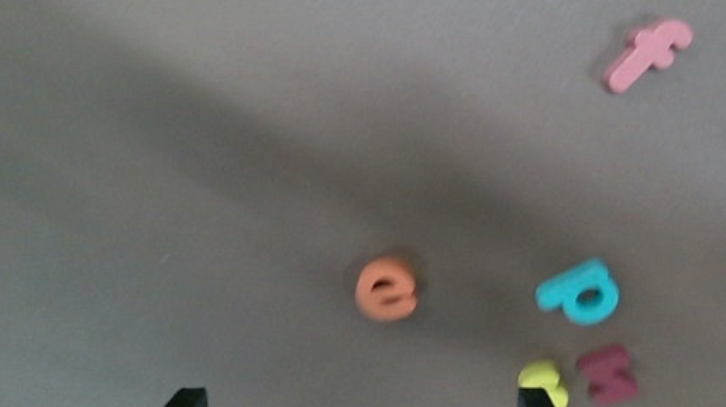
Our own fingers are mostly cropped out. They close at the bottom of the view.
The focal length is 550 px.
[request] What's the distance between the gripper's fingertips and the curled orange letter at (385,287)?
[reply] Around 73 millimeters to the curled orange letter at (385,287).
